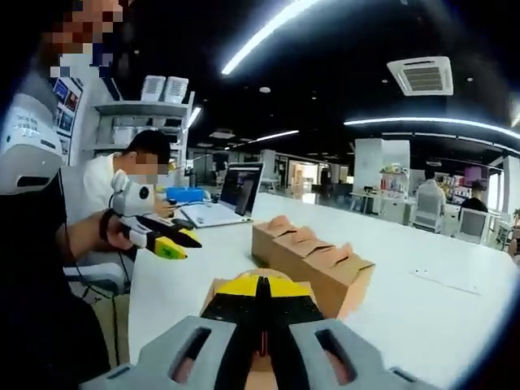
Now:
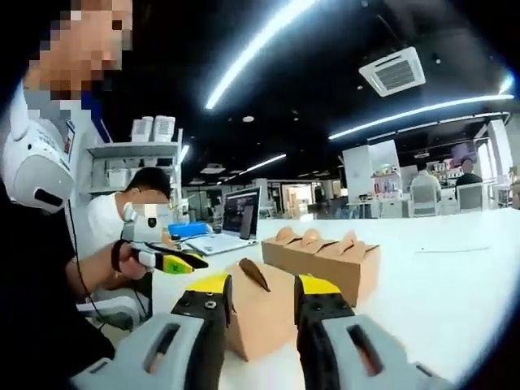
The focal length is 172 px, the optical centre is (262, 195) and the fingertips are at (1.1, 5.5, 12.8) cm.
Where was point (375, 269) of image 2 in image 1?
[365, 286]
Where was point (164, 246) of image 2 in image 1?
[156, 218]
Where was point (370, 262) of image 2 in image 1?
[360, 282]
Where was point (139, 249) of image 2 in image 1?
[129, 226]
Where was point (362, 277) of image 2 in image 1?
[348, 298]
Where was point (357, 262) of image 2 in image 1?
[347, 283]
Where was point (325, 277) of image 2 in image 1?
[304, 280]
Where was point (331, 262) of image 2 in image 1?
[319, 274]
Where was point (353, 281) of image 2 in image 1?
[337, 300]
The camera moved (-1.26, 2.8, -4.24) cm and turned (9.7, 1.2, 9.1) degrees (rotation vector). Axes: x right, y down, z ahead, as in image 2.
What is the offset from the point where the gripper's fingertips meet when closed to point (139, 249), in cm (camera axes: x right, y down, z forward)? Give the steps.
In image 1: (129, 226)
Lens distortion: too large to triangulate
Estimated depth ≈ 21.8 cm
Right of the camera ≈ -20.3 cm
Down from the camera ≈ 8.7 cm
Offset = (right, down, depth) − fingertips = (-20.3, 8.7, 21.8) − (1.1, 5.5, 12.8) = (-21.4, 3.2, 9.0) cm
Would closing now pinch that exact spot? no
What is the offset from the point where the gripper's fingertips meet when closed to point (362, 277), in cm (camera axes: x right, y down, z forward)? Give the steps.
In image 1: (348, 298)
Lens distortion: too large to triangulate
Estimated depth ≈ 20.5 cm
Right of the camera ≈ 15.0 cm
Down from the camera ≈ 12.3 cm
Offset = (right, down, depth) − fingertips = (15.0, 12.3, 20.5) − (1.1, 5.5, 12.8) = (13.9, 6.8, 7.7) cm
Would closing now pinch that exact spot? no
